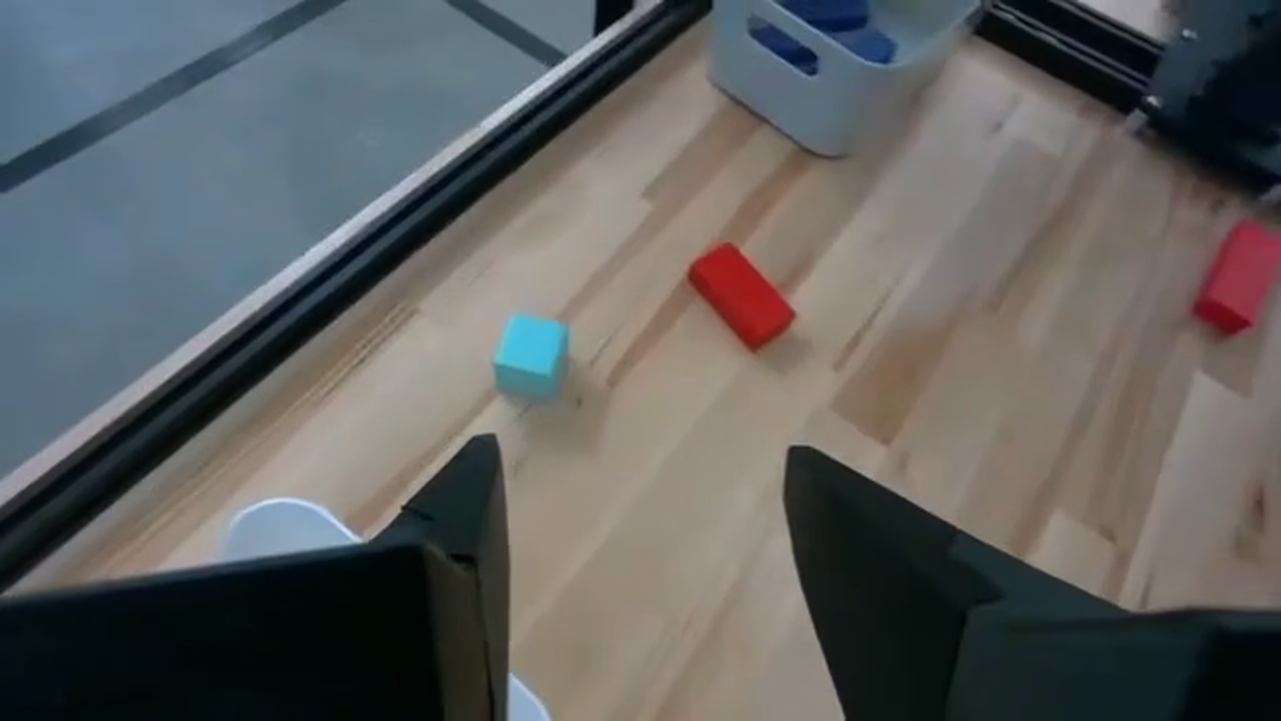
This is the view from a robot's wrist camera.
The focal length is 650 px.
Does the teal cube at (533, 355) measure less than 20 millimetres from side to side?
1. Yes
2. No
2
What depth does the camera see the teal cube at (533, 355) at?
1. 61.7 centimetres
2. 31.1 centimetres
2
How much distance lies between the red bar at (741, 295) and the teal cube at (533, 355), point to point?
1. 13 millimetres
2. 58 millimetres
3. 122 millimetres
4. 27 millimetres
3
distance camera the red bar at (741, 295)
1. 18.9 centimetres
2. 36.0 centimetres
2
